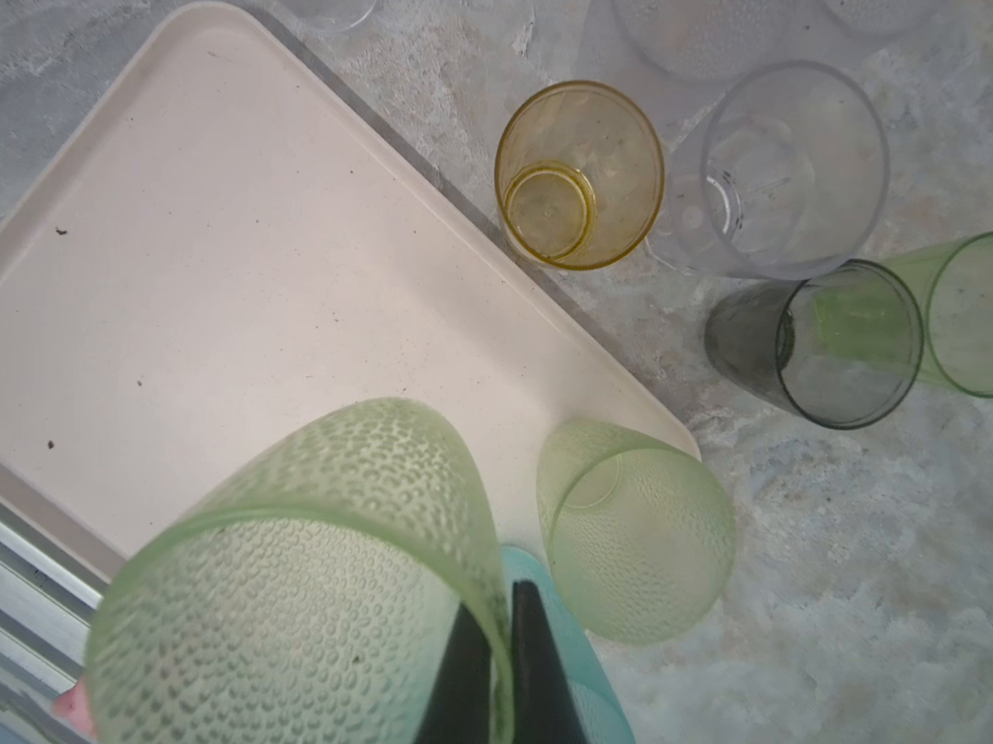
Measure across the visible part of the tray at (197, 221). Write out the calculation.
True size: about 27.4 cm
Edges: (108, 580), (456, 209)
Size in pixels = sqrt((456 - 108)^2 + (580 - 209)^2) = 509 px
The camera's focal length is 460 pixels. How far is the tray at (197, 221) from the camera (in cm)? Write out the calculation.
Distance = focal length * true size / size in pixels = 460 * 27.4 / 509 = 24.8 cm
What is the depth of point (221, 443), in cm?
26.4
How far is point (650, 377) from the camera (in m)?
0.286
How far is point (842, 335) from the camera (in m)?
0.252
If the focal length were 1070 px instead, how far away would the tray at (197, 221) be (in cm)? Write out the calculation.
Distance = focal length * true size / size in pixels = 1070 * 27.4 / 509 = 57.6 cm
